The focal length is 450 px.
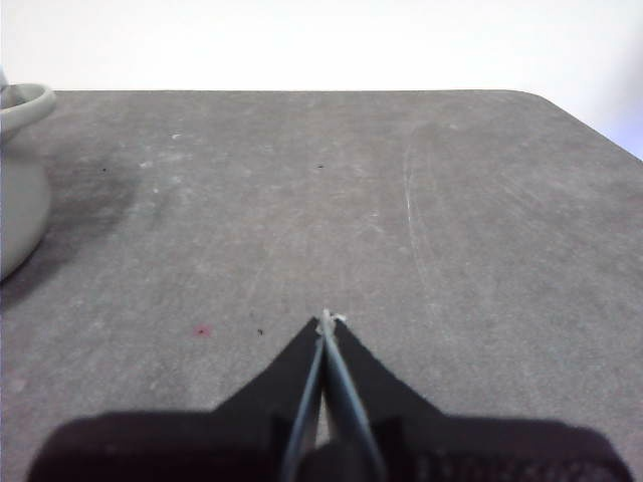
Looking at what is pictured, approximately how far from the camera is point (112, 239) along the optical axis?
0.370m

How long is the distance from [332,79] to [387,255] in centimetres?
45.2

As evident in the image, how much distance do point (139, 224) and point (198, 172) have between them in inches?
4.29

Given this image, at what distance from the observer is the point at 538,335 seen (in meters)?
0.294

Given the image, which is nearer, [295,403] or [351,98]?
[295,403]

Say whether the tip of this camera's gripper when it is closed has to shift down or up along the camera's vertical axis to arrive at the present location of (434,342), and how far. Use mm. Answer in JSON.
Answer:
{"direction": "down", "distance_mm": 39}

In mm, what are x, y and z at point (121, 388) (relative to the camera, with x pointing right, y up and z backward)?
(-115, -82, -251)

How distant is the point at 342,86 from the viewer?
732mm

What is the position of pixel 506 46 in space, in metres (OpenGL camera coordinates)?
(0.278, 0.303, -0.715)

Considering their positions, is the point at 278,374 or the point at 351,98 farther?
the point at 351,98

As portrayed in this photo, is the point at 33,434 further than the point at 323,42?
No

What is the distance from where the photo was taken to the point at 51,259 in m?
0.344

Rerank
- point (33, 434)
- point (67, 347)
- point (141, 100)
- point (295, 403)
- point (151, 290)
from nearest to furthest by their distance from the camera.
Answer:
1. point (295, 403)
2. point (33, 434)
3. point (67, 347)
4. point (151, 290)
5. point (141, 100)

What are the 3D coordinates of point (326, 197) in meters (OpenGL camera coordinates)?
(-0.003, 0.041, -0.441)

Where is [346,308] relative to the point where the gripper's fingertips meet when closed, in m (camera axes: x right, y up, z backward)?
(0.011, -0.022, -0.175)

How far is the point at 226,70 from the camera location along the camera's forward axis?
0.703m

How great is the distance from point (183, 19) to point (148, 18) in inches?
1.94

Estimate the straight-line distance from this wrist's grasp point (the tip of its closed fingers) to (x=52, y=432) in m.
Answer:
0.182

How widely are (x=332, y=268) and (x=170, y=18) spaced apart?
514 mm

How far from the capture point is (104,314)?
0.974ft

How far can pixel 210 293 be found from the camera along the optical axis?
1.041 ft

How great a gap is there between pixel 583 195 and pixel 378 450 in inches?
18.43

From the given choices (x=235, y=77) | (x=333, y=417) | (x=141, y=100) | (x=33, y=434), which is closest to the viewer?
(x=333, y=417)

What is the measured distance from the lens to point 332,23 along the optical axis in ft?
2.219

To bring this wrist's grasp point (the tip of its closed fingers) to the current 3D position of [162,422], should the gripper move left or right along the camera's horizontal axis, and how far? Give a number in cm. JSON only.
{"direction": "left", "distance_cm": 2.0}

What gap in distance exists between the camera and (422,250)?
36.9 cm
